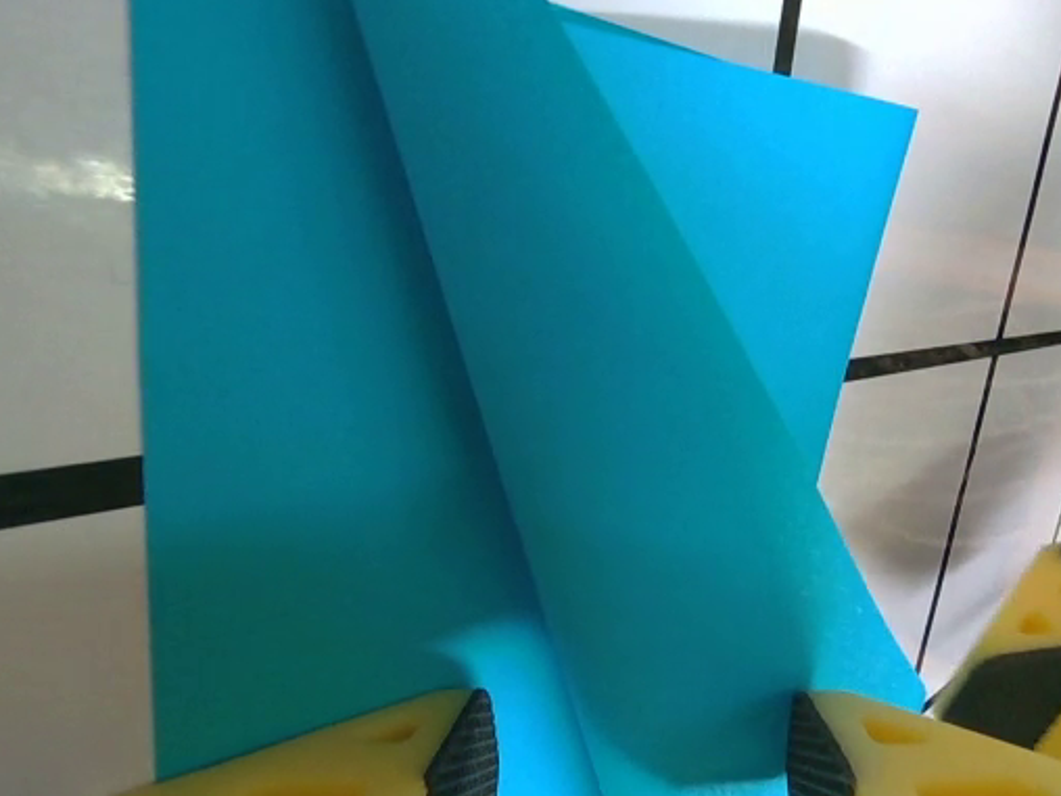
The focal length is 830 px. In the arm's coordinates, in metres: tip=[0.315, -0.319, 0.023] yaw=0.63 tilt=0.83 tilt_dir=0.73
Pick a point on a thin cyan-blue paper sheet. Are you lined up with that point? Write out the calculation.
Thin cyan-blue paper sheet: pixel (658, 270)
Where the gripper would land, going straight down: (641, 727)
Gap right in the image ≈ 0.000 m
Gap up in the image ≈ 0.052 m
Image right, in the arm's axes = (cos(yaw), sin(yaw)) = (cos(0.63), sin(0.63)) = (0.808, 0.589)
Image up, in the arm's axes = (-sin(yaw), cos(yaw)) = (-0.589, 0.808)
Move = gap right × image right + gap up × image up = 0.000 × (0.808, 0.589) + 0.052 × (-0.589, 0.808) = (-0.031, 0.042) m
New position = tip + move = (0.315, -0.319) + (-0.031, 0.042) = (0.284, -0.277) m
Length of the move = √((-0.031)² + 0.042²) = 0.052 m
Lined up (within 0.02 m)? 0.052 ≥ 0.02, so no
